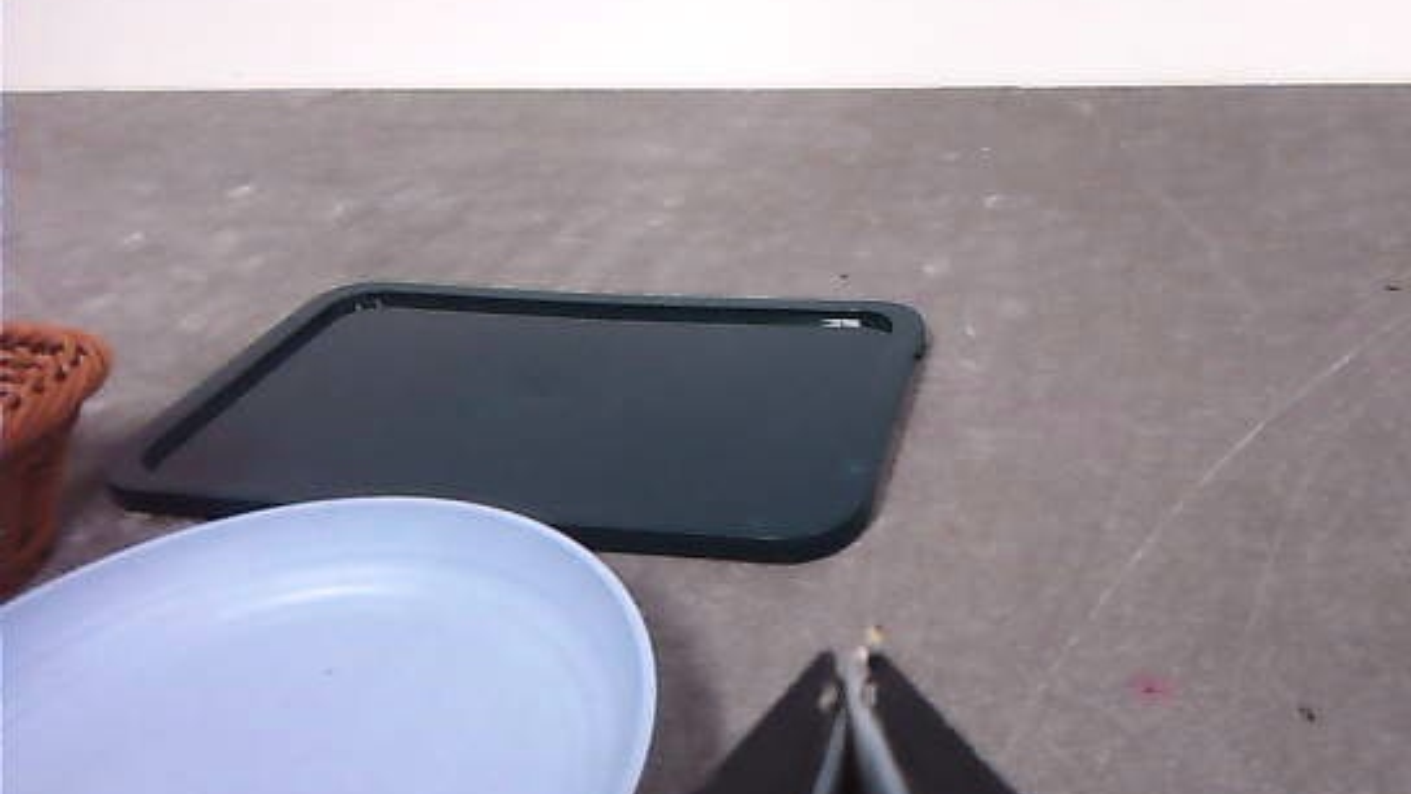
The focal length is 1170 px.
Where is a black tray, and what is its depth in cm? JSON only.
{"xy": [660, 426], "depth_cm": 41.1}
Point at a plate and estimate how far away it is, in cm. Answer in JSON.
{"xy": [348, 699], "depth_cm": 31.2}
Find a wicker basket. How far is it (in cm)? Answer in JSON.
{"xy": [55, 367], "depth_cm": 35.3}
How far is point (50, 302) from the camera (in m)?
0.552
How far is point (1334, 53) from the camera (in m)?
0.708
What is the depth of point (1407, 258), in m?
0.501
